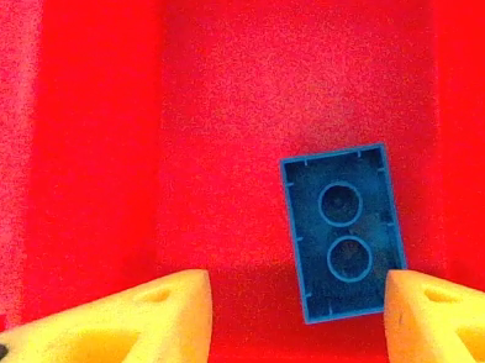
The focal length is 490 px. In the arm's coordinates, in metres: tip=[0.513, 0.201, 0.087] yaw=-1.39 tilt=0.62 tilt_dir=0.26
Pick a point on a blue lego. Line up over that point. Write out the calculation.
Blue lego: at (339, 195)
Spot straight below the gripper: (307, 259)
Gap right in the picture: about 0.010 m
Gap up in the picture: about 0.018 m
Picture right, in the arm's axes = (cos(yaw), sin(yaw)) = (cos(-1.39), sin(-1.39)) = (0.180, -0.984)
Picture up, in the arm's axes = (-sin(yaw), cos(yaw)) = (0.984, 0.180)
Move = gap right * picture right + gap up * picture up = 0.010 * (0.180, -0.984) + 0.018 * (0.984, 0.180) = (0.020, -0.007) m
New position = tip + move = (0.513, 0.201) + (0.020, -0.007) = (0.533, 0.194) m
Distance to move = sqrt(0.020^2 + (-0.007)^2) = 0.021 m
Lined up to begin with (within 0.02 m)? 0.021 >= 0.02, so no
